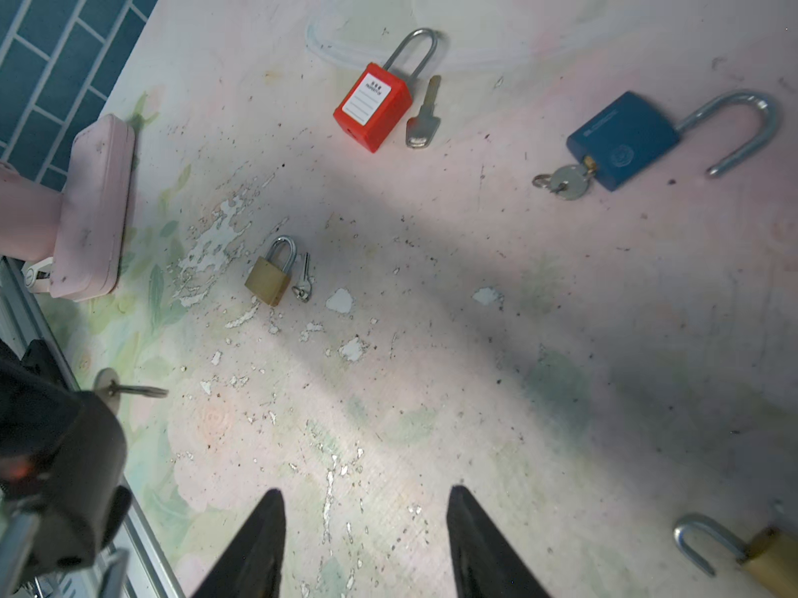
To be horizontally centred in the photo, the brass padlock at <268, 281> would need to move right.
The side of the image the brass padlock at <268, 281> must move toward to reach the small key at <424, 123> is the right.
Horizontally, the gripper falls on this side of the red plastic padlock at <377, 100> in the photo: left
For the small key at <424, 123> versus the brass padlock at <268, 281> in the camera frame, the vertical direction is up.
Considering only the image's vertical axis, the way the red plastic padlock at <377, 100> lies from the brass padlock at <268, 281> is up.
